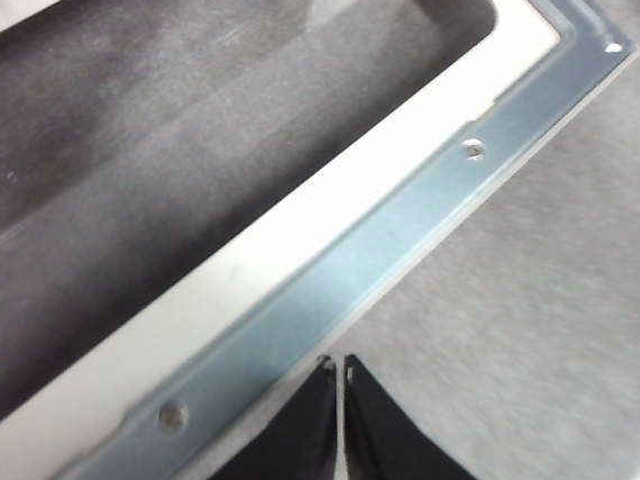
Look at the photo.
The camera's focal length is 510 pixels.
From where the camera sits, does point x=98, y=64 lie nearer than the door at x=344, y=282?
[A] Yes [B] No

B

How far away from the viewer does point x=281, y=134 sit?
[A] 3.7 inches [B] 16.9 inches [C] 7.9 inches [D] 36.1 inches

C

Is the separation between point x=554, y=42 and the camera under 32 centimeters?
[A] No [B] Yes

B

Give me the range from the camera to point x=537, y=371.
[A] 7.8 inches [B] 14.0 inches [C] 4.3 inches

A

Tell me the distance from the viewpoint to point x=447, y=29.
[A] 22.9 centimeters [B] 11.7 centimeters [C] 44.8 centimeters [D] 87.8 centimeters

A

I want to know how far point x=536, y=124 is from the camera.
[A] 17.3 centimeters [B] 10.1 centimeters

A

